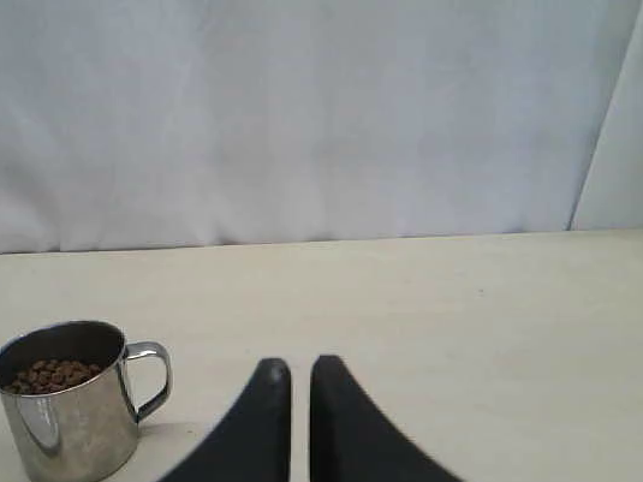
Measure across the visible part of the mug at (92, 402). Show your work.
Actual size ≈ 10.6 cm
Endpoints: (60, 323), (119, 467)
Size in the image = √((119 − 60)² + (467 − 323)²) = 156 px
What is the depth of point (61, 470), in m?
0.37
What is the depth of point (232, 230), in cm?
72.4
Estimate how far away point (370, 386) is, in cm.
47.3
